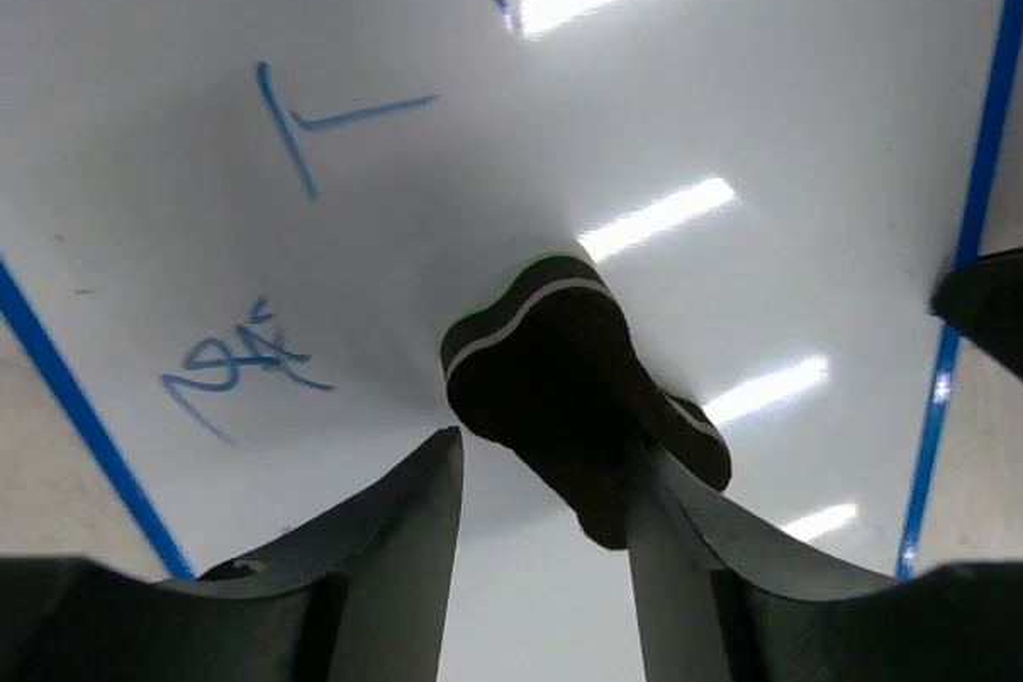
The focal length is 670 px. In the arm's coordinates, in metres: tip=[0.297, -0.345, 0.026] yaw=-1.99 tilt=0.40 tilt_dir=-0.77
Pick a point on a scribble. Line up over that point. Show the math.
Scribble: at (236, 363)
Going straight down, the gripper lands at: (539, 441)
Gap right in the image ≈ -0.066 m
Gap up in the image ≈ 0.017 m
Image right, in the arm's axes = (cos(yaw), sin(yaw)) = (cos(-1.99), sin(-1.99)) = (-0.407, -0.913)
Image up, in the arm's axes = (-sin(yaw), cos(yaw)) = (0.913, -0.407)
Move = gap right * image right + gap up * image up = -0.066 * (-0.407, -0.913) + 0.017 * (0.913, -0.407) = (0.042, 0.053) m
Goal = tip + move = (0.297, -0.345) + (0.042, 0.053) = (0.339, -0.292) m
Distance to move = sqrt(0.042^2 + 0.053^2) = 0.068 m
Lined up to begin with (within 0.02 m)? 0.068 >= 0.02, so no
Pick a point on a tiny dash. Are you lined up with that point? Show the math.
Tiny dash: at (504, 12)
Going straight down, the gripper lands at: (539, 441)
Gap right in the image ≈ -0.004 m
Gap up in the image ≈ 0.086 m
Image right, in the arm's axes = (cos(yaw), sin(yaw)) = (cos(-1.99), sin(-1.99)) = (-0.407, -0.913)
Image up, in the arm's axes = (-sin(yaw), cos(yaw)) = (0.913, -0.407)
Move = gap right * image right + gap up * image up = -0.004 * (-0.407, -0.913) + 0.086 * (0.913, -0.407) = (0.080, -0.031) m
Goal = tip + move = (0.297, -0.345) + (0.080, -0.031) = (0.377, -0.376) m
Distance to move = sqrt(0.080^2 + (-0.031)^2) = 0.086 m
Lined up (within 0.02 m)? 0.086 >= 0.02, so no
